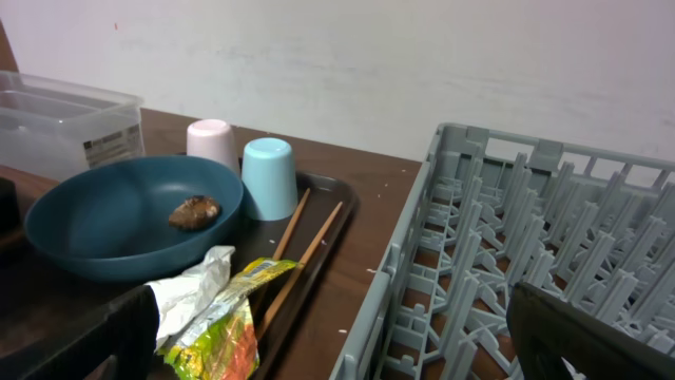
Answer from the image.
Operator: Based on this wrist cam shot, is the white tissue left of where the TCP is now? Return a boolean.
Robot: true
Operator: Looking at the image, does the large dark blue plate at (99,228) sit to the right of the end effector? Return a boolean.
Robot: false
Operator: Along the gripper's forward direction, how far do the fingertips have left to the large dark blue plate (cm)?
Robot: The remaining forward travel before the fingers are even with the large dark blue plate is 24.9cm.
Operator: How far must the end effector move forward until its tips are level with the white tissue (cm)?
Robot: Moving straight along its axis, the tool tip reaches the level of the white tissue after 13.6cm.
